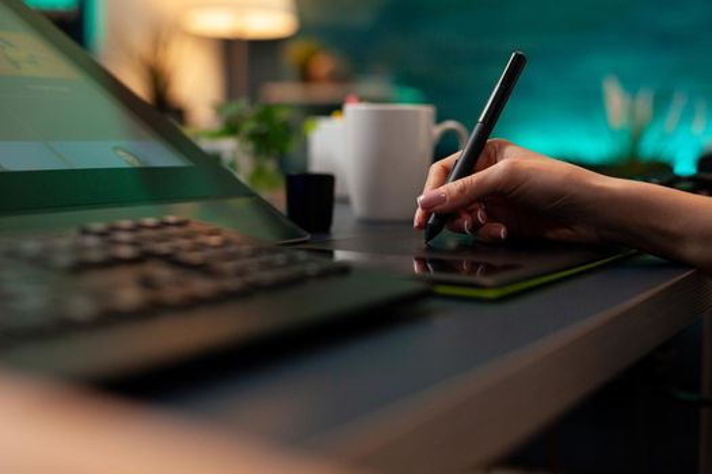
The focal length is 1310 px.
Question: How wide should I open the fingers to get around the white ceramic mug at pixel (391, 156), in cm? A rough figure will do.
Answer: 8 cm

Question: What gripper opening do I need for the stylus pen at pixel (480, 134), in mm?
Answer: 14 mm

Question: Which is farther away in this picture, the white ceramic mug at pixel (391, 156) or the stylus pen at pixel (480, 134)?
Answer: The white ceramic mug

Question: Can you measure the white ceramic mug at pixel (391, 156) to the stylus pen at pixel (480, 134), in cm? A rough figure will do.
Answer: 23 cm

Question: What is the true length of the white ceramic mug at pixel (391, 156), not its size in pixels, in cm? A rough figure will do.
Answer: 11 cm

